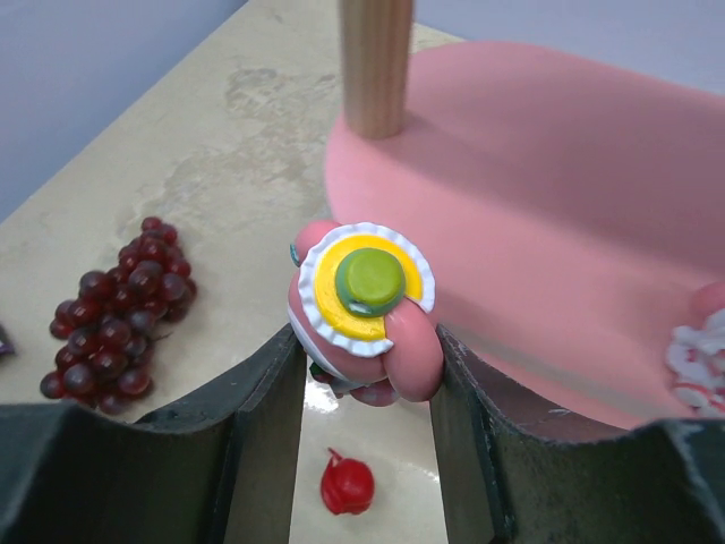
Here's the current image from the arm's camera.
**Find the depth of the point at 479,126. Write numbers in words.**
Twenty-two centimetres

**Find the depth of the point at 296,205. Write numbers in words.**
Forty-three centimetres

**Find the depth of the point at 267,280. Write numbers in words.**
Forty centimetres

